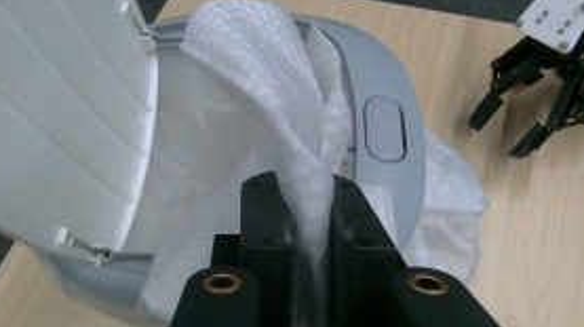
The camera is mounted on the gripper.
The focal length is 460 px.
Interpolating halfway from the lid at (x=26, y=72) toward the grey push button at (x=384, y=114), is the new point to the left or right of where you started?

Right.

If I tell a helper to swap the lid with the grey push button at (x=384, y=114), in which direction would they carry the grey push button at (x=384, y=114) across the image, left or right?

Left.

